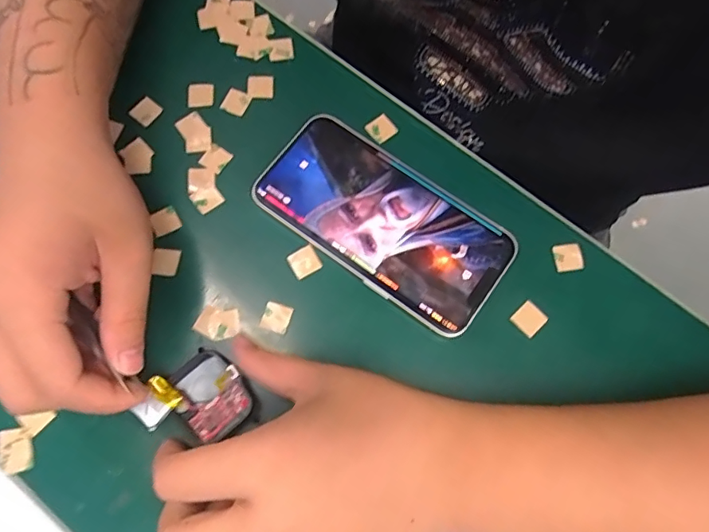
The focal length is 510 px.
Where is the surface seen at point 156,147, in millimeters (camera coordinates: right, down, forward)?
(-121, -72, 310)

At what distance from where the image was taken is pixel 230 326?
10.99 inches

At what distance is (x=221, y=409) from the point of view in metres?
0.259

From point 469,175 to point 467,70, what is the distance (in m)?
0.068

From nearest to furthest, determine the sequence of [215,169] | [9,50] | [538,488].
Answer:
[538,488] → [9,50] → [215,169]

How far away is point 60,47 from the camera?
0.242 m

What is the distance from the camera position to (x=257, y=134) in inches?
12.37

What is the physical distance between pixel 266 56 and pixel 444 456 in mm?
263

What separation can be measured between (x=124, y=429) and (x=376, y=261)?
161 millimetres

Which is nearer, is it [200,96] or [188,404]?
[188,404]

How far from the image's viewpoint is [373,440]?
0.680 ft

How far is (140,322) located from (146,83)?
16.5cm

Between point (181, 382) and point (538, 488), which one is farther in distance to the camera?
point (181, 382)

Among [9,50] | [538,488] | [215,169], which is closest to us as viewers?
[538,488]

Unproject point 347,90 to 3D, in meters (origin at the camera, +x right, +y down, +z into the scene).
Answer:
(-0.004, -0.112, 0.324)

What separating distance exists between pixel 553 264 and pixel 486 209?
0.168ft

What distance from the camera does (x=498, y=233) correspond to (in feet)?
0.948

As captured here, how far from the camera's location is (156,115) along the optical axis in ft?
1.038

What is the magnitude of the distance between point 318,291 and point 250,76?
148mm

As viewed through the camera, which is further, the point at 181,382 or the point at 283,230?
the point at 283,230

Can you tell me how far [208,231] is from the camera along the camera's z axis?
29.6 cm

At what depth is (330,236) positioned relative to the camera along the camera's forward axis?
0.288m

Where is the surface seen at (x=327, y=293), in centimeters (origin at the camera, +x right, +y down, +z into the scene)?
(-1.5, 1.6, 28.6)
